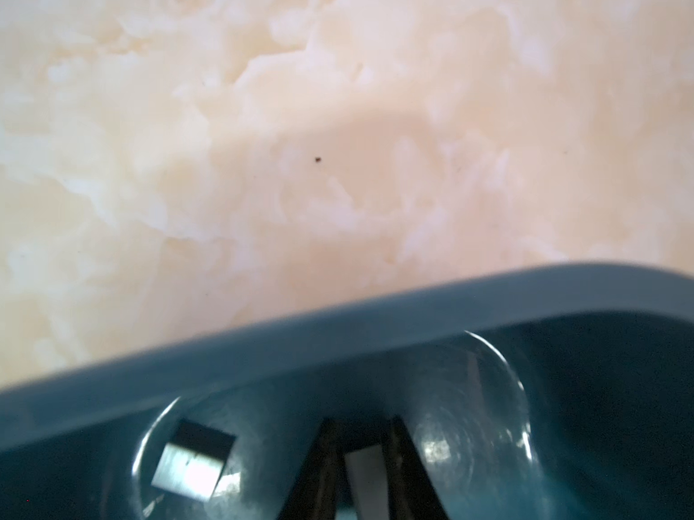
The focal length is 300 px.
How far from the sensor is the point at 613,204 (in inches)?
4.15

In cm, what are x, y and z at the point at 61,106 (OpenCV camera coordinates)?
(-8.7, -4.4, 9.6)

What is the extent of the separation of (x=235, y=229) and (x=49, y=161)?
0.058 meters

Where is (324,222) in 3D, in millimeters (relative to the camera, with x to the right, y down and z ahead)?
(-7, -11, 100)

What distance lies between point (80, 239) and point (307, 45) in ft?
0.300

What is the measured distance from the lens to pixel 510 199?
0.339 feet

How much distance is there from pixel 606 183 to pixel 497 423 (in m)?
0.089

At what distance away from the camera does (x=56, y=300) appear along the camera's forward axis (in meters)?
0.097

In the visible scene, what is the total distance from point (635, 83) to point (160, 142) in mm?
166

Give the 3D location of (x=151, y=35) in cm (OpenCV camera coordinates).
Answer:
(-6.1, -6.6, 9.8)

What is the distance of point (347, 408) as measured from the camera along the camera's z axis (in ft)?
0.315

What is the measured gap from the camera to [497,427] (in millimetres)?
98

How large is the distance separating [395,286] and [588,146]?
85mm

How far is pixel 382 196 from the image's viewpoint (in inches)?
3.99

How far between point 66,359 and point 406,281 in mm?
109

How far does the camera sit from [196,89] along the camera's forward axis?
0.323ft

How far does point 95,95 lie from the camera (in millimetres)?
97

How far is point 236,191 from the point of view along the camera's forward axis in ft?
0.325
